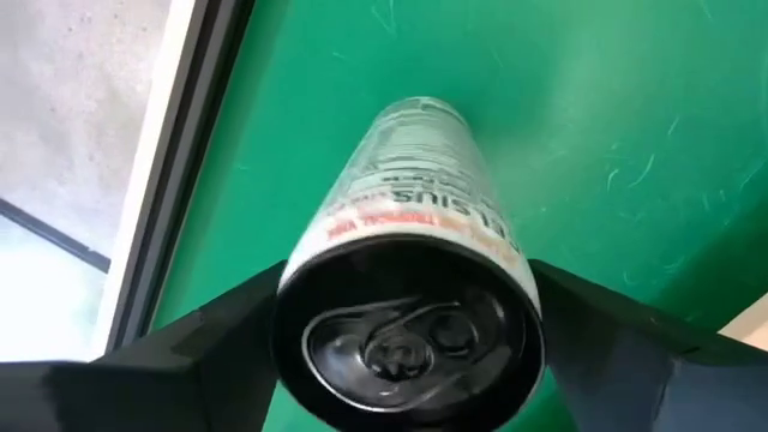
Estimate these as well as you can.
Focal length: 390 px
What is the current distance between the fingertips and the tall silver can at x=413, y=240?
~4.1cm
